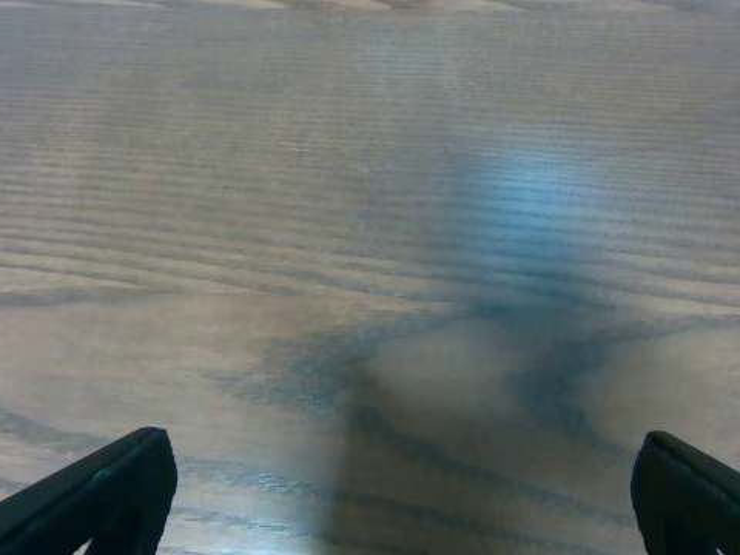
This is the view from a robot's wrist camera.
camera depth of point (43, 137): 27.4 centimetres
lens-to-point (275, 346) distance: 21.3 centimetres
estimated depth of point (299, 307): 21.9 centimetres
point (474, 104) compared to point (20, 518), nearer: Point (20, 518)
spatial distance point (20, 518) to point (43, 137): 26.9 centimetres
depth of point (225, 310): 22.2 centimetres
